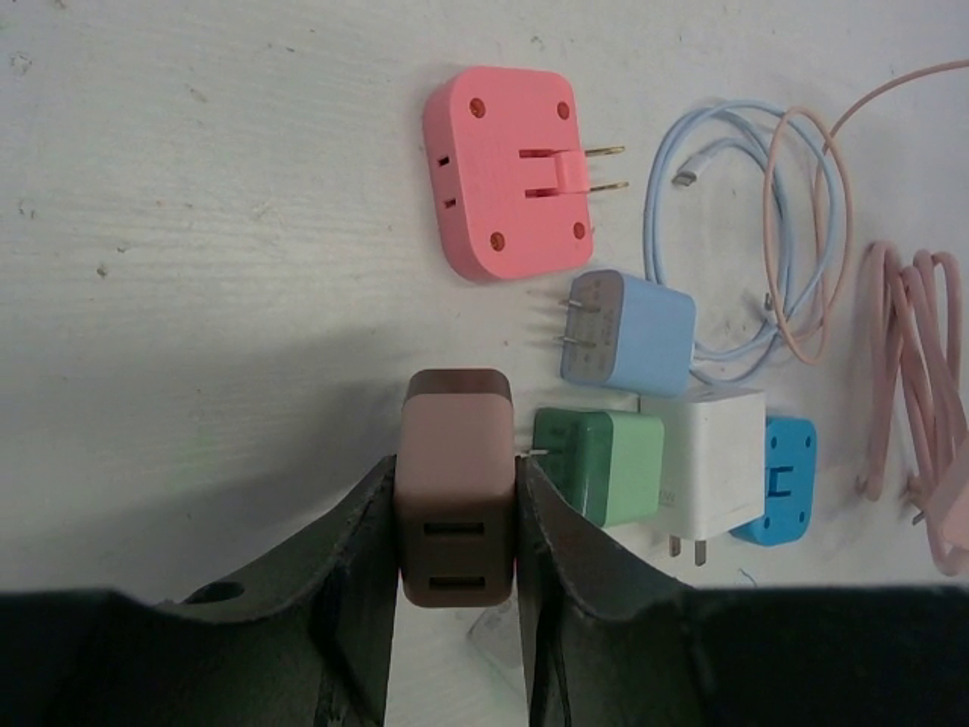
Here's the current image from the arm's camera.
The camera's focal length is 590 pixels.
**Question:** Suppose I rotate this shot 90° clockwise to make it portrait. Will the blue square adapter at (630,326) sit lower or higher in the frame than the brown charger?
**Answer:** lower

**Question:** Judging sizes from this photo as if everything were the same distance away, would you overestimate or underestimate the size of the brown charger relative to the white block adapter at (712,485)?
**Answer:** overestimate

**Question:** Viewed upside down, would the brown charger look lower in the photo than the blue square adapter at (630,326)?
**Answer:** no

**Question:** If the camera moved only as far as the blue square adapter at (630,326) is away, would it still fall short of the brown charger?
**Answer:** no

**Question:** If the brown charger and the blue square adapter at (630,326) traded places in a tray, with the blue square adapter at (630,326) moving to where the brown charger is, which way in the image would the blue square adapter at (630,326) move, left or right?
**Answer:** left

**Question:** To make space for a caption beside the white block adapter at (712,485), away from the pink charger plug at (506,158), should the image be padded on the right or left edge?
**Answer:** right

